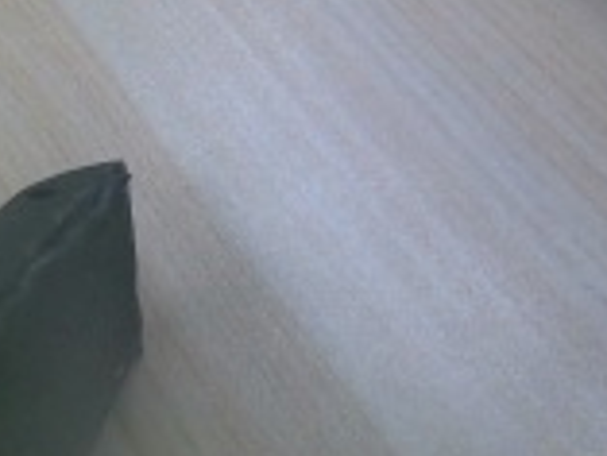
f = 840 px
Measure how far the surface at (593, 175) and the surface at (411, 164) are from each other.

24 mm.

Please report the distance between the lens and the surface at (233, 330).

105 mm.

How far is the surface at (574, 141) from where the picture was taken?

111 mm.

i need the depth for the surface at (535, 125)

113 mm.

